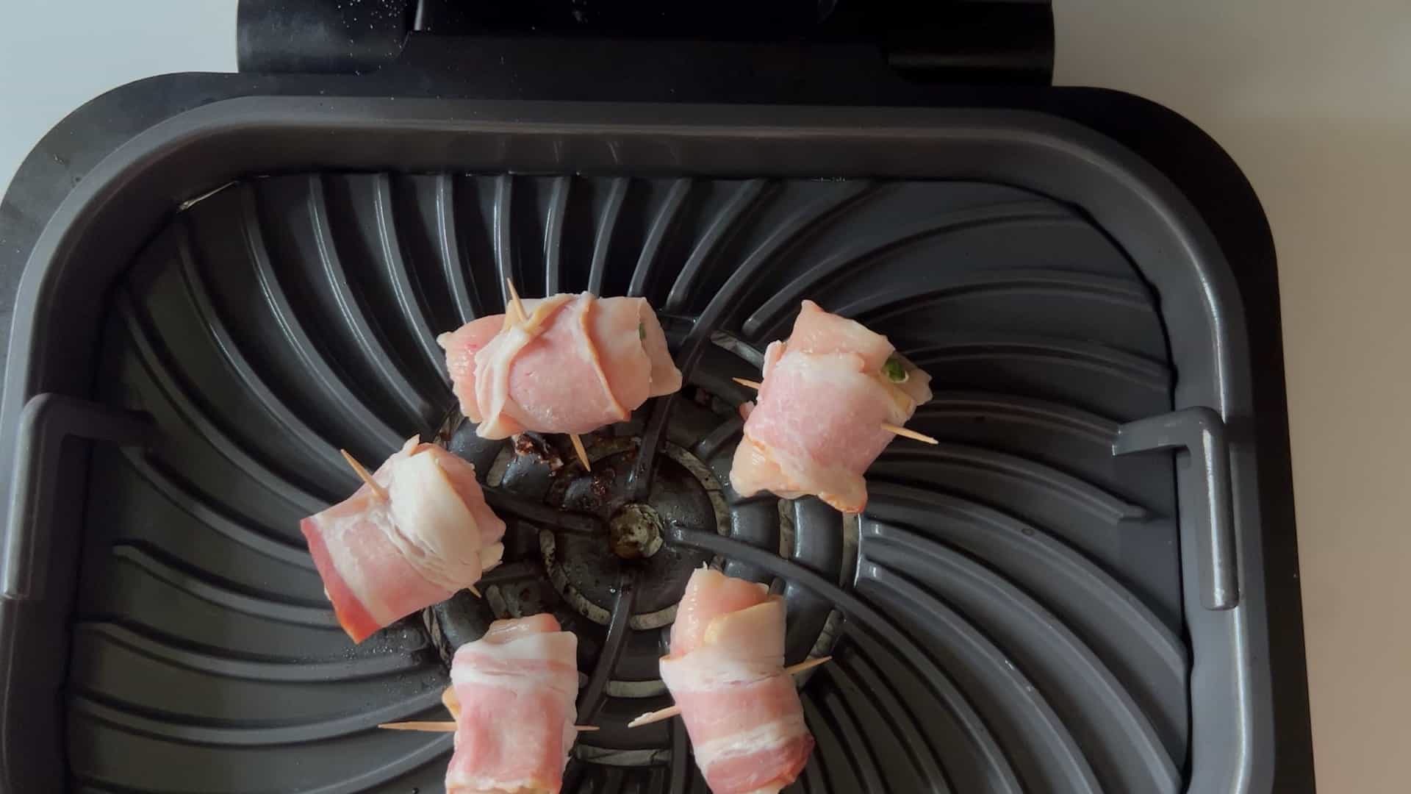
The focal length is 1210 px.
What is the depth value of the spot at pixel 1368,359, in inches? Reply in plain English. The range from the camera to the spot at pixel 1368,359 is 15.3 inches.
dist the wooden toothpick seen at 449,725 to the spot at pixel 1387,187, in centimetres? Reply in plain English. A straight line from the wooden toothpick seen at 449,725 to the spot at pixel 1387,187 would be 33.9 centimetres long.
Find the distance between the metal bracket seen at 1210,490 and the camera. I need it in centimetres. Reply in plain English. From the lens, the metal bracket seen at 1210,490 is about 33.4 centimetres away.
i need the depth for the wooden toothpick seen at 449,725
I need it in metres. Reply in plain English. The wooden toothpick seen at 449,725 appears at a camera distance of 0.349 metres.
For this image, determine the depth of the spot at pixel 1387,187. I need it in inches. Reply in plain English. The camera sees the spot at pixel 1387,187 at a depth of 15.4 inches.
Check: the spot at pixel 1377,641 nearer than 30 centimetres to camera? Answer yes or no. no
